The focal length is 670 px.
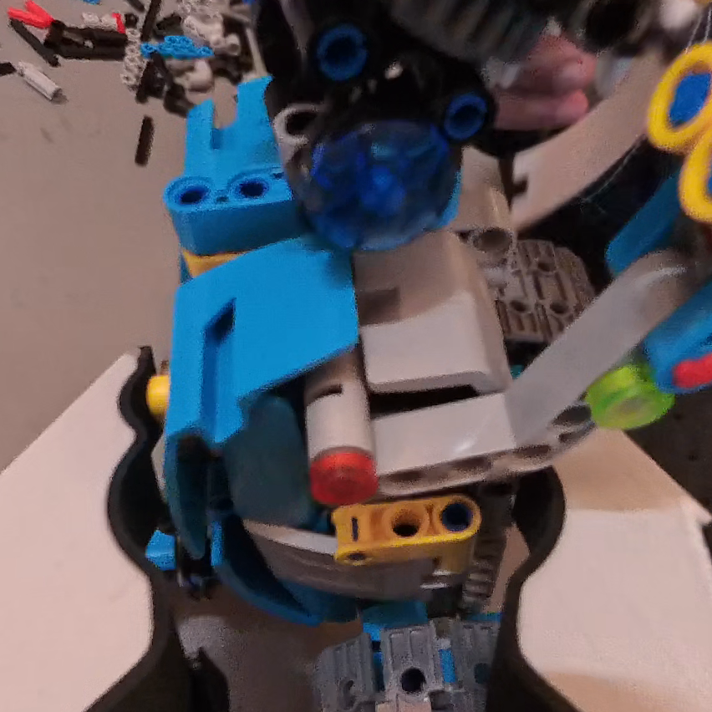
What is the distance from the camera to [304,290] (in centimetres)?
8.4

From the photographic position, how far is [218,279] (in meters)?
0.10

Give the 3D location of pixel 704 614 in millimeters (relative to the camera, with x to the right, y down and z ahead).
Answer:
(39, 30, 74)

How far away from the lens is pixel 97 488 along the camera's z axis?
92 mm

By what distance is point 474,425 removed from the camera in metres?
0.08

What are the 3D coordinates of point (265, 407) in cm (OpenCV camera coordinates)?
(-1.2, 0.7, 8.4)

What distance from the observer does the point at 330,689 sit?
16.3 centimetres

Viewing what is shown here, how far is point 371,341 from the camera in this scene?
0.09m

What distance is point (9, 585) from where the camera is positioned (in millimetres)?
76

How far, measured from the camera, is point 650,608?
0.245 feet

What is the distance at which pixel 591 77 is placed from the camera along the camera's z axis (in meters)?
0.23

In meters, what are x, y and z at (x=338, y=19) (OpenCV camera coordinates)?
(-0.002, -0.036, 0.078)
